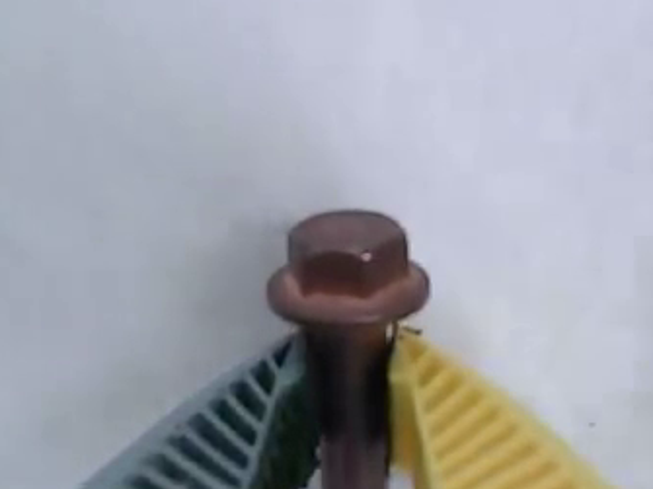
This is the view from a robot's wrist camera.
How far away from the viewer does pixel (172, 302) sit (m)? 0.136
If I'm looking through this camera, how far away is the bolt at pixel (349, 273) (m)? 0.106
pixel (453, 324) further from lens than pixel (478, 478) yes
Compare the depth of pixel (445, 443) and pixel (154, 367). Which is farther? pixel (154, 367)
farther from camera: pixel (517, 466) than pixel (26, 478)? no
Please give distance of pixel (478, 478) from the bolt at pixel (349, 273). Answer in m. 0.028
